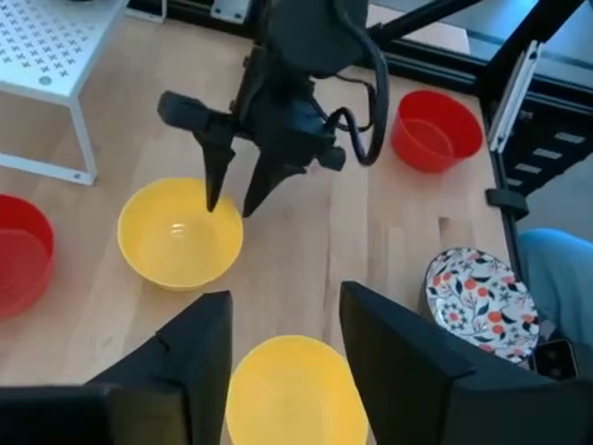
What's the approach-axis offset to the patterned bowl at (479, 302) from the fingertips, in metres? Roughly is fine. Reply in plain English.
In the gripper's forward direction, the gap from the tips to the patterned bowl at (479, 302) measures 0.28 metres.
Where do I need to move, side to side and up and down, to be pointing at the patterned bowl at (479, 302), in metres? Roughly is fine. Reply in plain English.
Pointing the fingers straight at the patterned bowl at (479, 302) calls for a shift of 0.24 metres to the right and 0.17 metres down.
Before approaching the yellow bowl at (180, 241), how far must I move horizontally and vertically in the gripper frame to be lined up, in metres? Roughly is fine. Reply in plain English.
Aligning the claw with the yellow bowl at (180, 241) in the gripper frame takes 0.08 metres to the left and 0.10 metres down.
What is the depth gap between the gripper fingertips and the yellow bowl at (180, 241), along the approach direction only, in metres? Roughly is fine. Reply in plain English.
Along the gripper's pointing direction, the yellow bowl at (180, 241) lies ahead of the fingertips by 0.29 metres.
